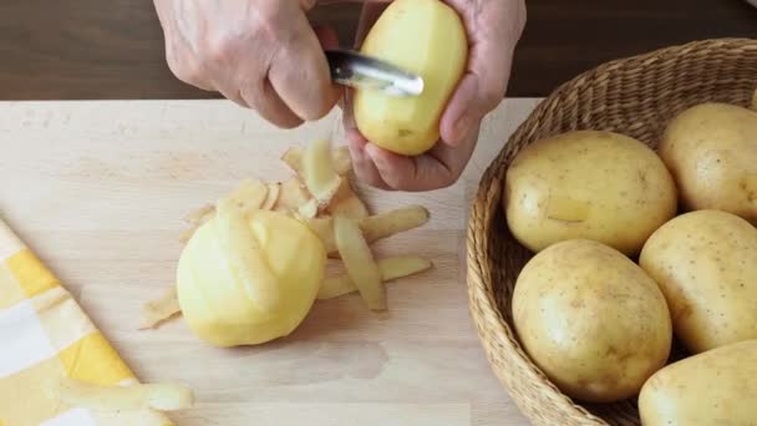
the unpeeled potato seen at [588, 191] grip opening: 6.4cm
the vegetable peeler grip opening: 1.7cm
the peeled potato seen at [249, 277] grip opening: 8.0cm
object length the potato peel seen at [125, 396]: 8.0cm
